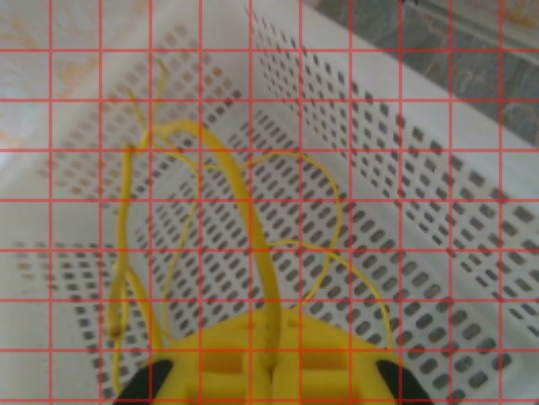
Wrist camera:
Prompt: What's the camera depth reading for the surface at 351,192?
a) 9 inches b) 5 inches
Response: a

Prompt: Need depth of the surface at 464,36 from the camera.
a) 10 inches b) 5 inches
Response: a

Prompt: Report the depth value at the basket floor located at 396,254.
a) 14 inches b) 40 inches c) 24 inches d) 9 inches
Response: d

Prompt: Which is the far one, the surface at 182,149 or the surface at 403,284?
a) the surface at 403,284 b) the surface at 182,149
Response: b

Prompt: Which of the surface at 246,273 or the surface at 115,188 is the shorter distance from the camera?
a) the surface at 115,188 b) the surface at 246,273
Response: b

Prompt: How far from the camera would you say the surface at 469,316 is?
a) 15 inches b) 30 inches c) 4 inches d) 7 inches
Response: d

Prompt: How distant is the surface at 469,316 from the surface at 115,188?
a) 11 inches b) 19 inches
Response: a

